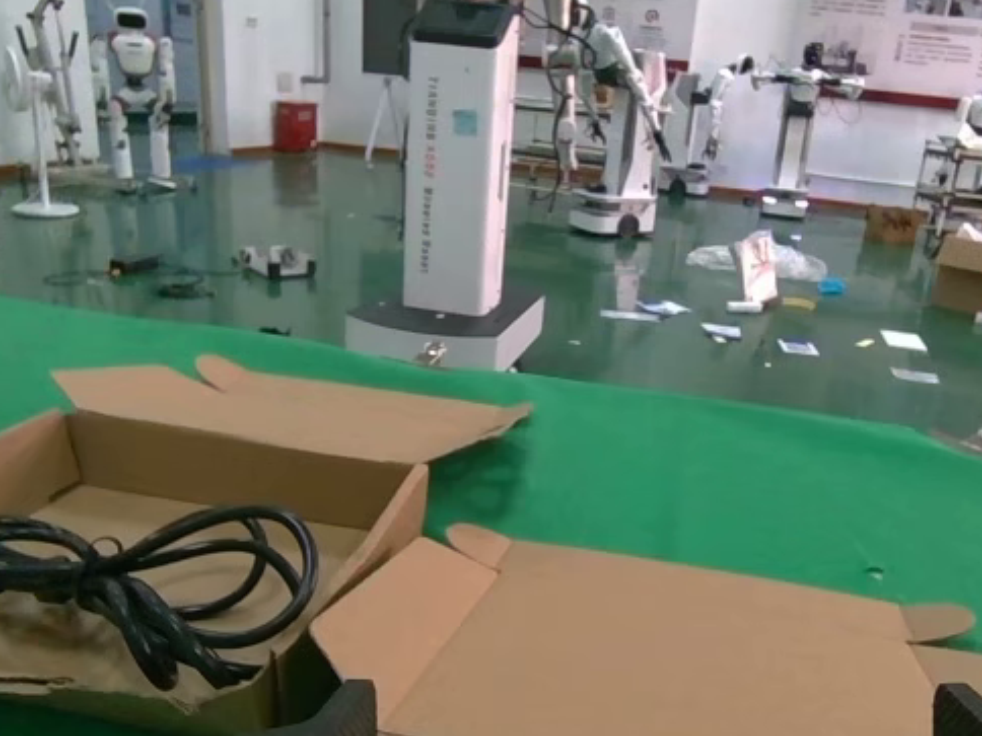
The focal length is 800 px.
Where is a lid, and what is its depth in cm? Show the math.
Location: (313, 416)
Edge pixels: (58, 373), (485, 438)
Size in pixels = √((485 - 58)² + (438 - 373)²) = 432 px
Actual size ≈ 30.3 cm
Distance = focal length × actual size / size in pixels = 800 × 30.3 / 432 = 56.1 cm
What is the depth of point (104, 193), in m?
5.337
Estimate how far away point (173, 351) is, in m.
0.762
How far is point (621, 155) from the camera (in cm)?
563.6
